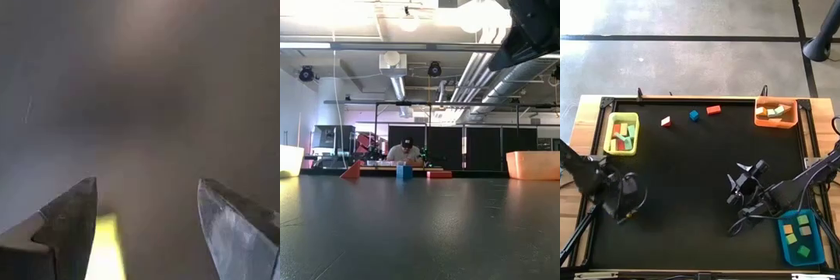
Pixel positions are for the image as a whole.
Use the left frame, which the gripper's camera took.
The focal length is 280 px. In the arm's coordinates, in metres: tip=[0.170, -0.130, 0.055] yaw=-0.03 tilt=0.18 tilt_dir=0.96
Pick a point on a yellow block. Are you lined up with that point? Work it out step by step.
Yellow block: at (107, 259)
Going straight down, the gripper lands at: (130, 151)
Offset right in the picture ≈ -0.017 m
Offset up in the picture ≈ -0.079 m
Picture right, in the arm's axes = (cos(yaw), sin(yaw)) = (cos(-0.03), sin(-0.03)) = (1.000, -0.030)
Picture up, in the arm's axes = (-sin(yaw), cos(yaw)) = (0.030, 1.000)
Move = offset right × picture right + offset up × picture up = -0.017 × (1.000, -0.030) + (-0.079) × (0.030, 1.000) = (-0.019, -0.078) m
Goal = tip + move = (0.170, -0.130) + (-0.019, -0.078) = (0.151, -0.208) m
Length of the move = √((-0.019)² + (-0.078)²) = 0.080 m
Lined up (within 0.02 m)? 0.080 ≥ 0.02, so no
